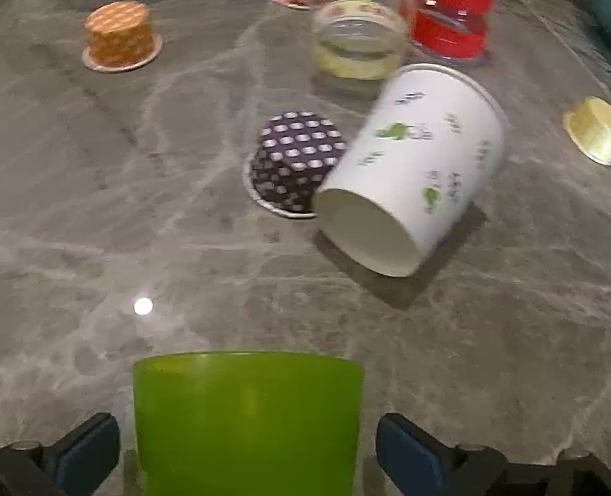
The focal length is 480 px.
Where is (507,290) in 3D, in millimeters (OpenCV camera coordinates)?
(108, 20, 240)

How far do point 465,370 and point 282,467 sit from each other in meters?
0.128

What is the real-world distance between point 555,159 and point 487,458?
27.5cm

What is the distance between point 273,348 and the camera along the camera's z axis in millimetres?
201

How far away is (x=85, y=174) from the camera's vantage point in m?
0.231

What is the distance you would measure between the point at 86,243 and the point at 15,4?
26.2cm

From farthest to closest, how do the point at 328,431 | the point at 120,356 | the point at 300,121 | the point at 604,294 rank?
the point at 604,294, the point at 300,121, the point at 120,356, the point at 328,431

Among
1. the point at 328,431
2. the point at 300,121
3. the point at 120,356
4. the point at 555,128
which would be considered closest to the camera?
the point at 328,431

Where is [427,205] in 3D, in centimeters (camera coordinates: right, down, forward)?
(4.9, -1.8, 18.9)

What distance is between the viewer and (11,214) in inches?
8.33

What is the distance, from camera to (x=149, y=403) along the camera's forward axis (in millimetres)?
120

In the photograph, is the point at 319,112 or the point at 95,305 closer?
the point at 95,305

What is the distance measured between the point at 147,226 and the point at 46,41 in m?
0.187

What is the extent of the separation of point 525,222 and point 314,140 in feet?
0.450

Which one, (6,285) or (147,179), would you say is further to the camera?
(147,179)

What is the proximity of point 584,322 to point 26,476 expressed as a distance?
0.272 m

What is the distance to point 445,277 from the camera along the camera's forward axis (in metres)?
0.236

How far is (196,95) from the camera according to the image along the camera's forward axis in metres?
0.271

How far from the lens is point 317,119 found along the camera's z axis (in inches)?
9.17

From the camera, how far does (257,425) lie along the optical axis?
0.112 m

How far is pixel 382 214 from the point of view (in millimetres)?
187

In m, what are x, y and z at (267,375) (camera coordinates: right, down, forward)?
(-0.009, 0.031, 0.115)

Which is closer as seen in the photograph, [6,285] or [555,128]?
[6,285]
